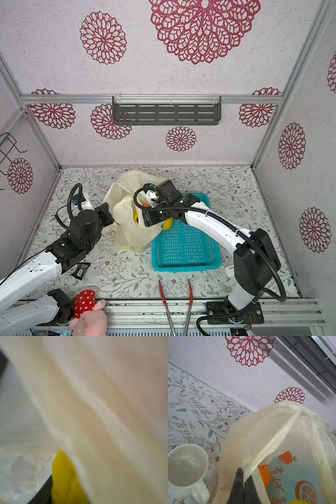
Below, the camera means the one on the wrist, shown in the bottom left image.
Input: Does the yellow fruit at (65, 480) appear on the right-hand side relative to the gripper?
Output: No
Input: How far does the camera sit from the yellow fruit at (65, 480)? Use a full sentence.
Output: Seen from the camera, the yellow fruit at (65, 480) lies at a depth of 65 millimetres.
